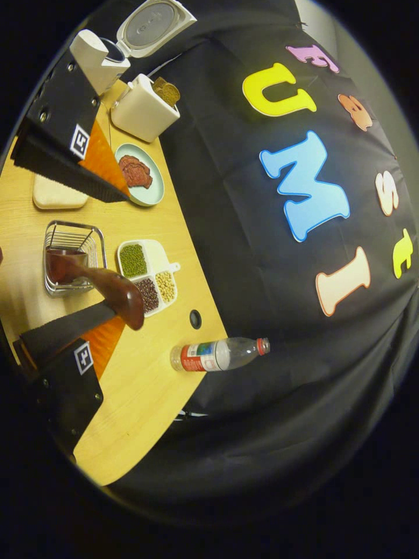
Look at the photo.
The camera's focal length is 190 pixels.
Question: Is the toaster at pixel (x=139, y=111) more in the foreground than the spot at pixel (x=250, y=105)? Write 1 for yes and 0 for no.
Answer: 1

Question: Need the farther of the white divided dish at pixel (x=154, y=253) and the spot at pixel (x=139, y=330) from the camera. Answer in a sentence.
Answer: Of the pair the white divided dish at pixel (x=154, y=253) and the spot at pixel (x=139, y=330), the one farther out is the white divided dish at pixel (x=154, y=253).

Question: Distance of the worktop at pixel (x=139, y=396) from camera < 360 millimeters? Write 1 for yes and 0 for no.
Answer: 1

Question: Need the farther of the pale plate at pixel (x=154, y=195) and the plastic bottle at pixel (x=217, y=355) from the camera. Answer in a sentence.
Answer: Between the pale plate at pixel (x=154, y=195) and the plastic bottle at pixel (x=217, y=355), the object deeper in the scene is the pale plate.

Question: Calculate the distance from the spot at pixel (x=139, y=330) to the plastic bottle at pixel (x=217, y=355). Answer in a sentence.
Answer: The distance of the spot at pixel (x=139, y=330) from the plastic bottle at pixel (x=217, y=355) is about 161 millimeters.

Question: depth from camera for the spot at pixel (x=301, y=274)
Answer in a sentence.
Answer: The camera's distance to the spot at pixel (x=301, y=274) comes out to 529 millimeters.

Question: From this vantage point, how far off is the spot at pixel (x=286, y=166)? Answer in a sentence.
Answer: The distance between the lens and the spot at pixel (x=286, y=166) is 487 millimeters.

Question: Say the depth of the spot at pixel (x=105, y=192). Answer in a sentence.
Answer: Looking through the camera, the spot at pixel (x=105, y=192) is about 101 millimeters away.

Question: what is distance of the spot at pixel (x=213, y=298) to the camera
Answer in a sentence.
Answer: From the lens, the spot at pixel (x=213, y=298) is about 662 millimeters away.

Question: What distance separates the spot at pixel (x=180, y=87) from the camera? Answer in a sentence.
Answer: The z-distance from the camera to the spot at pixel (x=180, y=87) is 543 millimeters.

